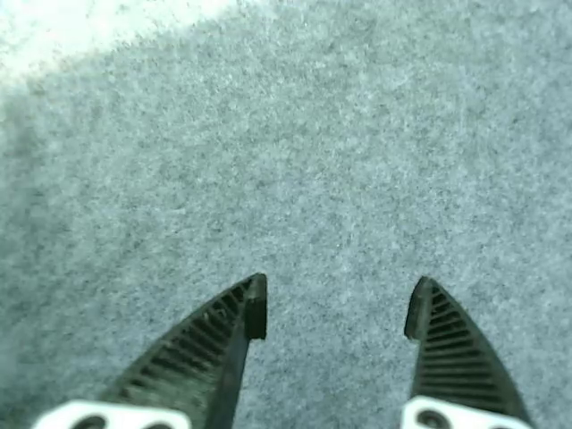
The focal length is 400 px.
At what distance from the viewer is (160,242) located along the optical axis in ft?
0.47

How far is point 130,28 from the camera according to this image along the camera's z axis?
6.27 inches

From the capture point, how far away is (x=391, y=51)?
0.18 metres

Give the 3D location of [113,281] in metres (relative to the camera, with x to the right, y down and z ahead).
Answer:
(-0.062, 0.023, 0.137)

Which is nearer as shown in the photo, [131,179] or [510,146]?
[131,179]

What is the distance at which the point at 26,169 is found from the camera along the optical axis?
141 mm

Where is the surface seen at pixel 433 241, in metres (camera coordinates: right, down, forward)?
(0.054, 0.011, 0.159)

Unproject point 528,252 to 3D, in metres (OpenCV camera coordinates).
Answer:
(0.094, 0.016, 0.164)

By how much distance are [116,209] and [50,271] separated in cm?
2.9

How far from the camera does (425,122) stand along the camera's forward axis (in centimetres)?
17.1

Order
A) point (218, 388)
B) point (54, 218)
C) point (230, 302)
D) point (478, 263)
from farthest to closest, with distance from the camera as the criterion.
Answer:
point (478, 263)
point (54, 218)
point (230, 302)
point (218, 388)

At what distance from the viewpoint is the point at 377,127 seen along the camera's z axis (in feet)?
0.55

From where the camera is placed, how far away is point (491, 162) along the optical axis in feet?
0.56

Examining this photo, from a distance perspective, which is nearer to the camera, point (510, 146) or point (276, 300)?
point (276, 300)

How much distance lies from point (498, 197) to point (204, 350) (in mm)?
135

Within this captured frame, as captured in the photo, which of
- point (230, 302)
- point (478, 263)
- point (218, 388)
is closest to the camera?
point (218, 388)

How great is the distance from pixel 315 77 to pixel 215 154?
0.176 feet

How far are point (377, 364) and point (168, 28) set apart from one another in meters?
0.15

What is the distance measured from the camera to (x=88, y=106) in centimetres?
14.9

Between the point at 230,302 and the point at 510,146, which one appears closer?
the point at 230,302

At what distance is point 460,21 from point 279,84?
0.09 meters

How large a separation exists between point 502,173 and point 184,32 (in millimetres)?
144

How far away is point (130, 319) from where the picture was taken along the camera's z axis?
13.5cm
